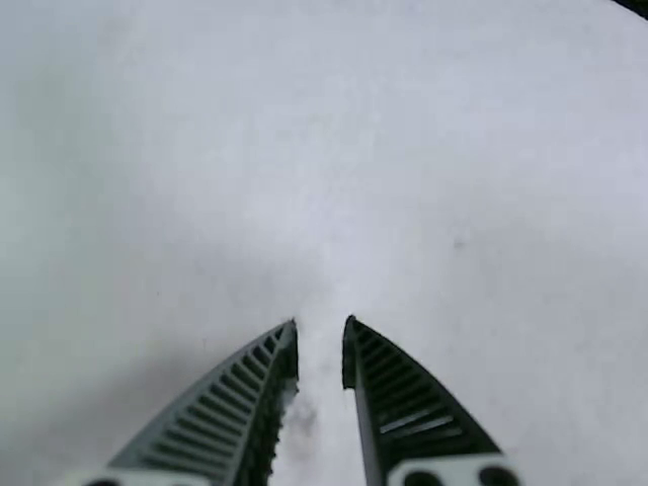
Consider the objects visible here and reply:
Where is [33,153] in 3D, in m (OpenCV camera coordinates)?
(-0.103, -0.032, 0.164)

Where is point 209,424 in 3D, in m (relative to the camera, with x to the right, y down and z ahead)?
(-0.022, 0.035, 0.088)

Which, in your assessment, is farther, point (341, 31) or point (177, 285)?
point (341, 31)

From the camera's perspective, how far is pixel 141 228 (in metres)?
0.161

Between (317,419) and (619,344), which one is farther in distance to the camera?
(619,344)

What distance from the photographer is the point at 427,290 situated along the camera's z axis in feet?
0.562

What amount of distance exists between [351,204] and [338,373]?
0.210ft

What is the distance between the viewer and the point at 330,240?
6.77 inches

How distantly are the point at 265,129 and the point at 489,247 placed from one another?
101mm

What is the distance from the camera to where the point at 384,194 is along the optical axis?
18.2 cm

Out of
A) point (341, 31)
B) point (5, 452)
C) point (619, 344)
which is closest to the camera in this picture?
point (5, 452)

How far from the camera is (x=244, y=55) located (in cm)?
19.4

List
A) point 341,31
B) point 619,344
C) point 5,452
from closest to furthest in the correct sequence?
point 5,452 → point 619,344 → point 341,31

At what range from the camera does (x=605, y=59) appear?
225 mm

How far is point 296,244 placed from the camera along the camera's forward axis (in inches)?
6.65

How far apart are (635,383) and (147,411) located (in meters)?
0.174

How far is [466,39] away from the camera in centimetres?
21.5

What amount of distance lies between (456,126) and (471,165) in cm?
1.9

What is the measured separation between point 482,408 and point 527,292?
0.159 ft

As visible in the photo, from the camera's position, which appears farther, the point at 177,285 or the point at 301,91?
the point at 301,91

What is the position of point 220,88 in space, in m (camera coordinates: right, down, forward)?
(-0.042, -0.063, 0.186)

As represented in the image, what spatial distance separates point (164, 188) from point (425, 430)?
12.6 cm

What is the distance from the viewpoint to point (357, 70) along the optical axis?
200 mm
